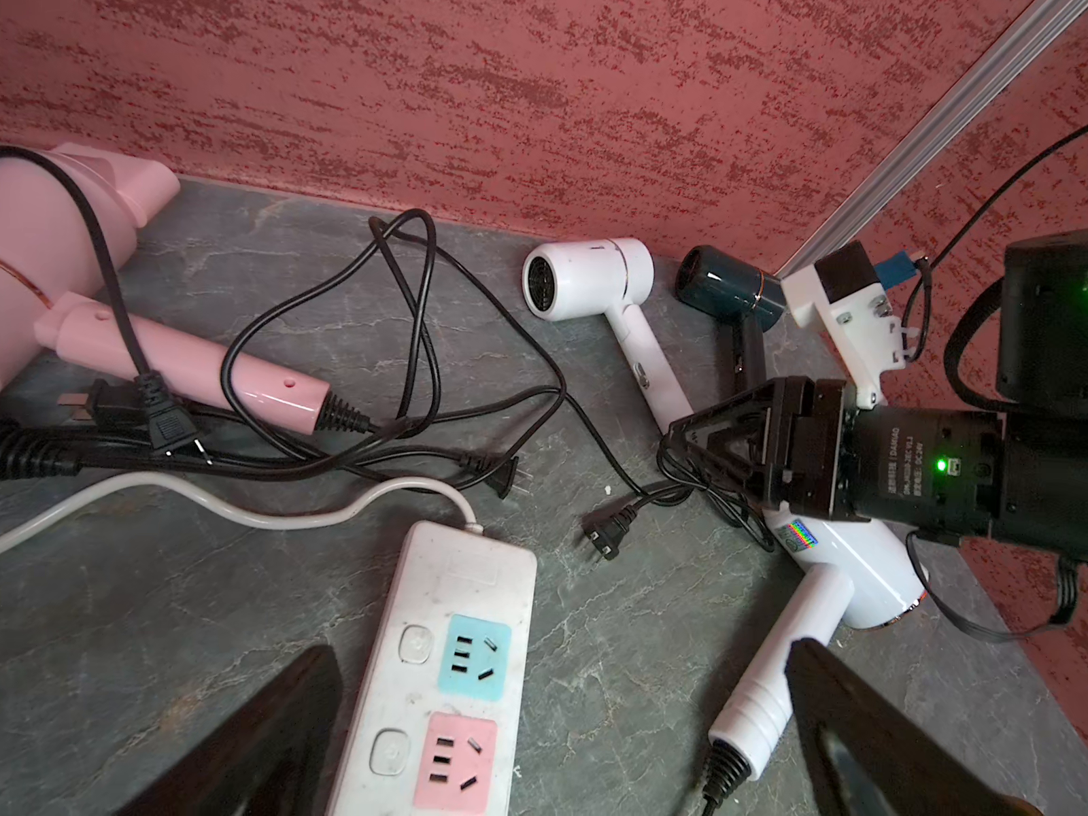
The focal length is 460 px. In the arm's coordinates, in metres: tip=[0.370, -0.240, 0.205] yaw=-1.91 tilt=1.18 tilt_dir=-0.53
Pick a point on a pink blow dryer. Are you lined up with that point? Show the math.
Pink blow dryer: pixel (25, 287)
Spot straight below the gripper: (416, 734)
Error right in the image: about -0.222 m
Error up in the image: about 0.159 m
Image right, in the arm's axes = (cos(yaw), sin(yaw)) = (cos(-1.91), sin(-1.91)) = (-0.333, -0.943)
Image up, in the arm's axes = (-sin(yaw), cos(yaw)) = (0.943, -0.333)
Move = error right * image right + error up * image up = -0.222 * (-0.333, -0.943) + 0.159 * (0.943, -0.333) = (0.224, 0.156) m
New position = tip + move = (0.370, -0.240) + (0.224, 0.156) = (0.594, -0.084) m
Length of the move = sqrt(0.224^2 + 0.156^2) = 0.273 m
Lined up (within 0.02 m)? 0.273 >= 0.02, so no
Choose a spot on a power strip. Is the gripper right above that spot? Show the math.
Power strip: pixel (433, 729)
Spot straight below the gripper: (416, 734)
Error right in the image: about 0.008 m
Error up in the image: about 0.003 m
Image right, in the arm's axes = (cos(yaw), sin(yaw)) = (cos(-1.91), sin(-1.91)) = (-0.333, -0.943)
Image up, in the arm's axes = (-sin(yaw), cos(yaw)) = (0.943, -0.333)
Move = error right * image right + error up * image up = 0.008 * (-0.333, -0.943) + 0.003 * (0.943, -0.333) = (0.000, -0.009) m
New position = tip + move = (0.370, -0.240) + (0.000, -0.009) = (0.370, -0.249) m
Length of the move = sqrt(0.000^2 + (-0.009)^2) = 0.009 m
Lined up (within 0.02 m)? 0.009 < 0.02, so yes
